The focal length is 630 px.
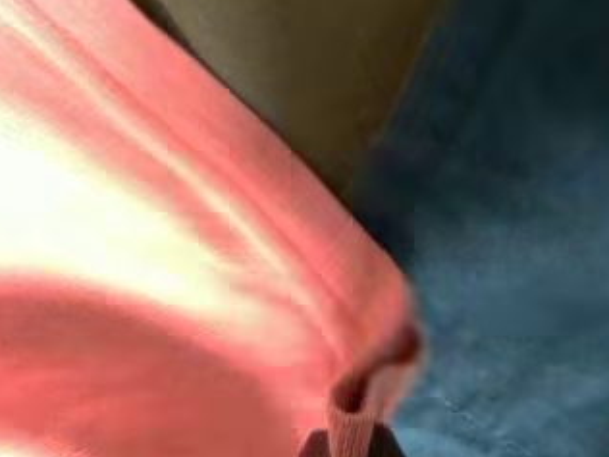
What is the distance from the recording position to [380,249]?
115mm

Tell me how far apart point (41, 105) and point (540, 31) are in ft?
0.283

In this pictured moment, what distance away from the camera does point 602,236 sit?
0.343ft

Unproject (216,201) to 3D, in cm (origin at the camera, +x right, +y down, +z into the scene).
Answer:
(-1.6, -0.5, 11.7)

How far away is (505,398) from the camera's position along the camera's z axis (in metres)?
0.121

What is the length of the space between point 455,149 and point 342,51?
2.5 cm

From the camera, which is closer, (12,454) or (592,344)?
(592,344)

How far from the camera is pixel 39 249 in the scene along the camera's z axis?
0.126 metres

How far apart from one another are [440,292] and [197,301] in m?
0.047

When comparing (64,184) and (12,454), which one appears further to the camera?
(12,454)

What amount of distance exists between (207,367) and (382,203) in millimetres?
51

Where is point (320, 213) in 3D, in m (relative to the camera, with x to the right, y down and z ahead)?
(0.003, -0.003, 0.114)

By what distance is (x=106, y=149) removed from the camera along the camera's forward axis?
116 millimetres

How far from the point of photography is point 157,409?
5.31 inches

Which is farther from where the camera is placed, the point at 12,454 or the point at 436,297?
the point at 12,454

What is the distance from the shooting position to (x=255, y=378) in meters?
0.128

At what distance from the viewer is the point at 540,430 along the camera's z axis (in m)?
0.122

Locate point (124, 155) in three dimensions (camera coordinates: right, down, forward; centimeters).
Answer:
(-3.2, -1.3, 11.6)

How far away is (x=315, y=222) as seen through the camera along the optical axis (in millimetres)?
115
